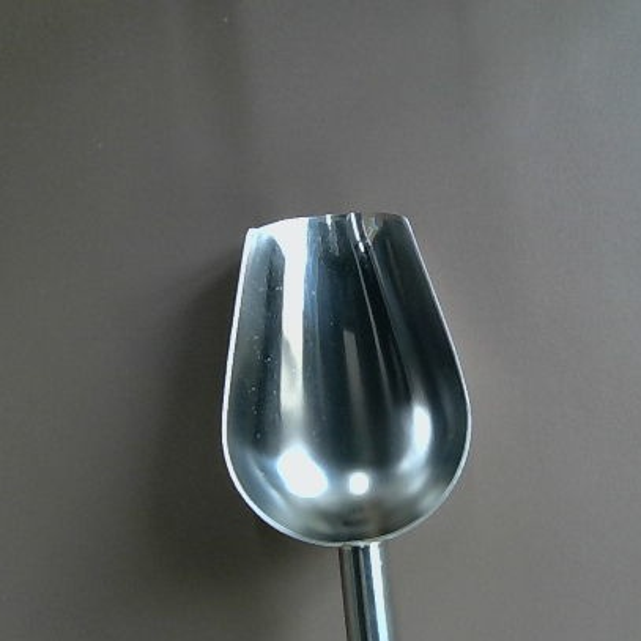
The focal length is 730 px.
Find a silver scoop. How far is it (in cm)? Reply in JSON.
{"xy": [345, 396], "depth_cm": 29.6}
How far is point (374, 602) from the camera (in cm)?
29.0
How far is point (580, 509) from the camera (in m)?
0.323
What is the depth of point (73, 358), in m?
0.323
